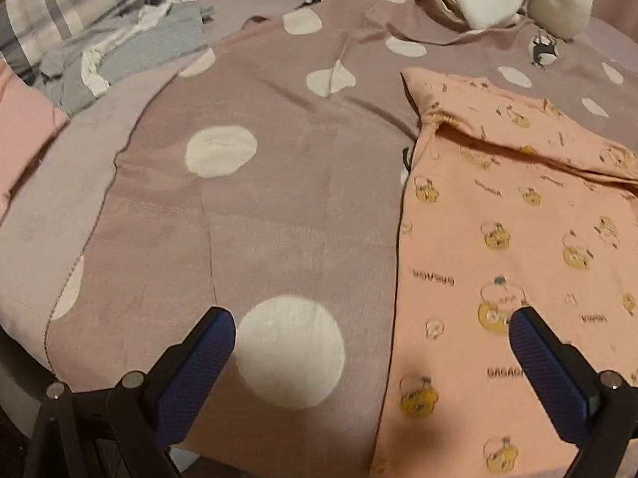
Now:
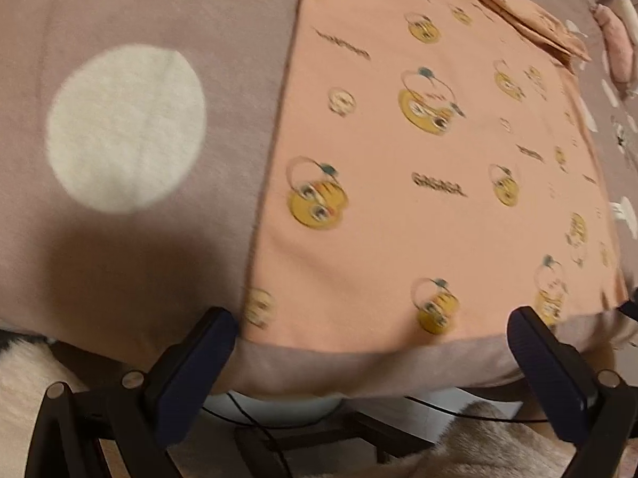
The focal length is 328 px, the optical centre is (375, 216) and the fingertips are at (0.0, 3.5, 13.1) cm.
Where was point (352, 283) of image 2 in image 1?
[441, 446]
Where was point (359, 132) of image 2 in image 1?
[447, 348]
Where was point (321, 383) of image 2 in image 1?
out of view
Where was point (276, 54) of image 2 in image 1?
[387, 297]
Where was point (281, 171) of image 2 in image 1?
[394, 385]
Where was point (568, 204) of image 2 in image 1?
[634, 347]
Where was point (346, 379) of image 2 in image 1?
out of view
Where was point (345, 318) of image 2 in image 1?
[436, 466]
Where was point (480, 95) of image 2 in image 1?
[547, 283]
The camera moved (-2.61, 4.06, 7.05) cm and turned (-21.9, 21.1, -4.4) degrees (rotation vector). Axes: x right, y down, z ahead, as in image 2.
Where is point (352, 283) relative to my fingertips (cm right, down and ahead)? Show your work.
Match in image 1: (441, 446)
Lens distortion: too large to triangulate
Estimated depth: about 11.7 cm
Right of the camera = (x - centre x) * depth / focal length = (352 - 375) * 11.7 / 328 = -0.8 cm
Down from the camera = (y - centre y) * depth / focal length = (283 - 216) * 11.7 / 328 = 2.4 cm
From the fingertips = (right, down, depth) - fingertips = (-0.8, 2.4, 11.7) - (0.0, 3.5, 13.1) = (-0.8, -1.1, -1.4) cm
Between the fingers? maybe
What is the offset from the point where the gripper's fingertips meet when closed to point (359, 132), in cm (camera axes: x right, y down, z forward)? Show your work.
Match in image 1: (447, 348)
Lens distortion: too large to triangulate
Estimated depth: about 13.3 cm
Right of the camera = (x - centre x) * depth / focal length = (359 - 375) * 13.3 / 328 = -0.6 cm
Down from the camera = (y - centre y) * depth / focal length = (132 - 216) * 13.3 / 328 = -3.4 cm
From the fingertips = (right, down, depth) - fingertips = (-0.6, -3.4, 13.3) - (0.0, 3.5, 13.1) = (-0.6, -6.9, 0.2) cm
Between the fingers? no
